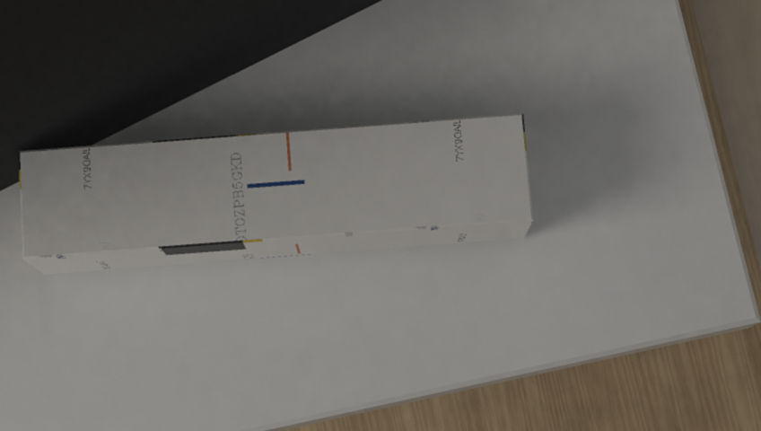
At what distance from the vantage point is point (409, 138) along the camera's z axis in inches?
25.81

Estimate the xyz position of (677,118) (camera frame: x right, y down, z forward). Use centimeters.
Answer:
(12.3, -4.0, 70.3)

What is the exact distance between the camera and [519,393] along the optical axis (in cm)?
141.4

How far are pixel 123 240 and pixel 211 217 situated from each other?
0.035 metres

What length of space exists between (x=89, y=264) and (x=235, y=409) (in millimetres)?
82

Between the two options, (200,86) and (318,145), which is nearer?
(318,145)

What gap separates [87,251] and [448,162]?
5.59 inches

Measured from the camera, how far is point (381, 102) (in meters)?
0.704

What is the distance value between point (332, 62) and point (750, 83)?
2.322ft

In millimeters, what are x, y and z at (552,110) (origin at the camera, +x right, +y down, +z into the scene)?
(71, -43, 704)

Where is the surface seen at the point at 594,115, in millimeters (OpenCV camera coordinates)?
(89, -41, 703)

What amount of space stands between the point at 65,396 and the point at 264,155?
129 mm

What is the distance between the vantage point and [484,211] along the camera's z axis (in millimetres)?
651

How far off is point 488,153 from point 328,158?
0.062m

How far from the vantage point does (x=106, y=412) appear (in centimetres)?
68.2

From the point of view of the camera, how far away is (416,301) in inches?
27.17

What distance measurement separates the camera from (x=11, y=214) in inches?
27.39

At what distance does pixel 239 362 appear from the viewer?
68.6 centimetres

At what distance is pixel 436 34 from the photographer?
70.9 cm
